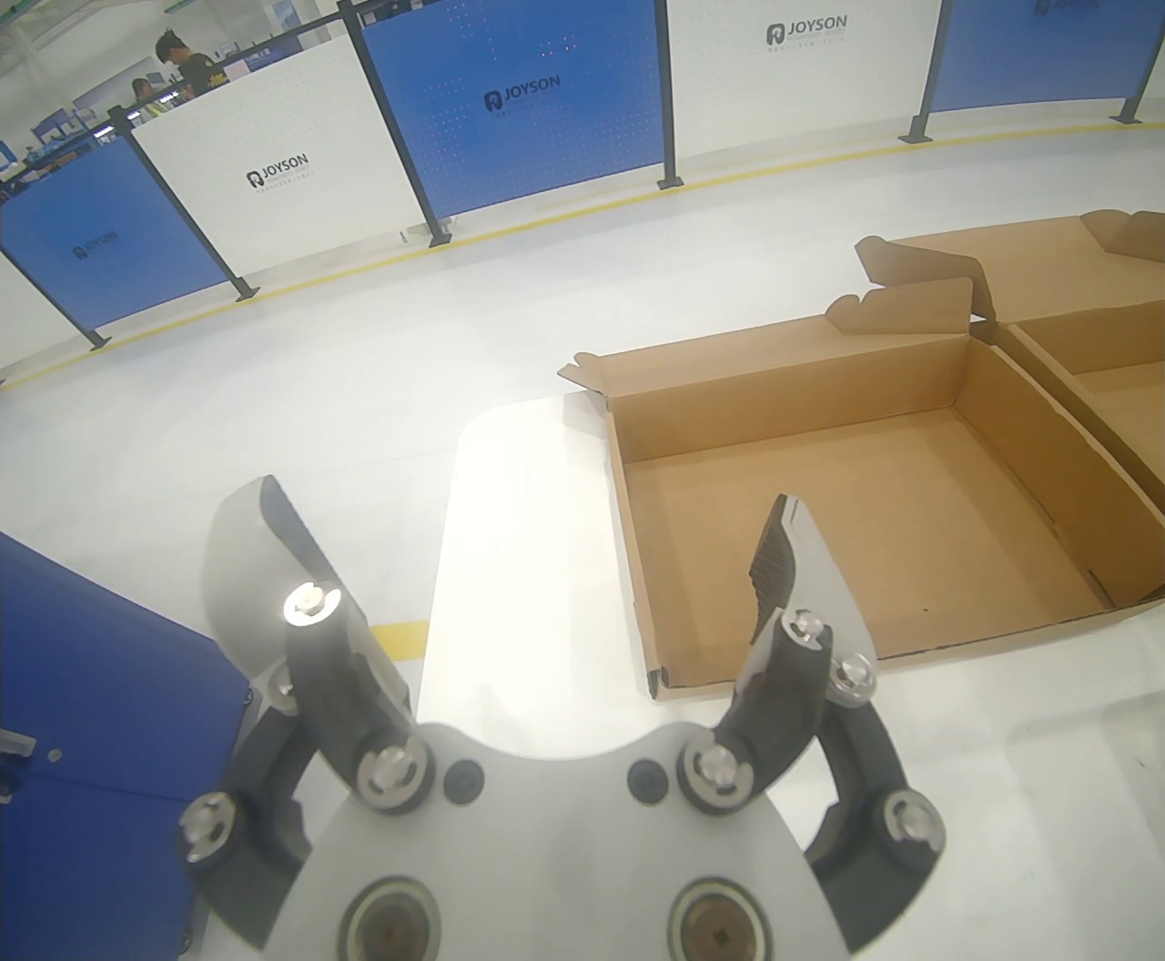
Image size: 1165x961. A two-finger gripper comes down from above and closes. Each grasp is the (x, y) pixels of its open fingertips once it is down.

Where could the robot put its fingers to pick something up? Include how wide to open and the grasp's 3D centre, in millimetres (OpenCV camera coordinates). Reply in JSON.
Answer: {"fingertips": [[609, 548], [650, 533]], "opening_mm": 32, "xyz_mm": [47, 45, 316]}

